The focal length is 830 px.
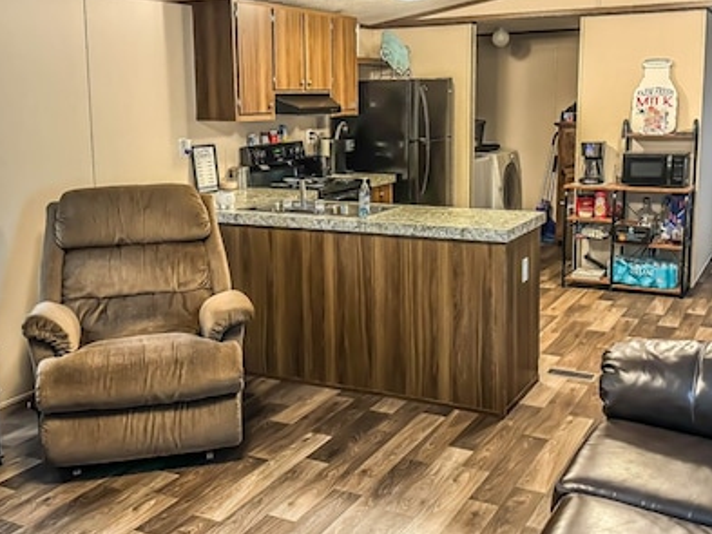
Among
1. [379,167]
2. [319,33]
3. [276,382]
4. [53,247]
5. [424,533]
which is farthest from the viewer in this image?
[379,167]

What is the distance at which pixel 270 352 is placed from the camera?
14.9 ft

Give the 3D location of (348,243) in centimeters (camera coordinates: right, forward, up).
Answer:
(-4, 417, 12)

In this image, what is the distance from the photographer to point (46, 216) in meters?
4.01

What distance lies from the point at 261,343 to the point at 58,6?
206cm

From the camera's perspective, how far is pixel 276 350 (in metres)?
4.53

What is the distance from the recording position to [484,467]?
3.45 meters

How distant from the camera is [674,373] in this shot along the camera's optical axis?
2.58 m

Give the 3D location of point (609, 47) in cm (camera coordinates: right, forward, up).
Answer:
(194, 626, 168)

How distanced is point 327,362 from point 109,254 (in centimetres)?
125

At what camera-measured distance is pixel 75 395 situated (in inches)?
128

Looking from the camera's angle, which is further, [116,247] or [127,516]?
[116,247]

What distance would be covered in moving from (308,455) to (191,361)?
670 millimetres

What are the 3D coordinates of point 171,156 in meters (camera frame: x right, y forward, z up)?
(-1.12, 4.94, 0.67)

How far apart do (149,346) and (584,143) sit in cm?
424

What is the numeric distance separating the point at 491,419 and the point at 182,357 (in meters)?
1.51

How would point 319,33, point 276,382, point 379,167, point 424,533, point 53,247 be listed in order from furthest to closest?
point 379,167 > point 319,33 > point 276,382 > point 53,247 > point 424,533

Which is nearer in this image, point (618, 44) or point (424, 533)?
point (424, 533)

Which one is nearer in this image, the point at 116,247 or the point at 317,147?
the point at 116,247

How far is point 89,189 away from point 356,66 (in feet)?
9.03

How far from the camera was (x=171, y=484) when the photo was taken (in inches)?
131

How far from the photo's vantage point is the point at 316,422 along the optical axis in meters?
3.94

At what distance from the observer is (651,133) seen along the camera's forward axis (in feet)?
20.2
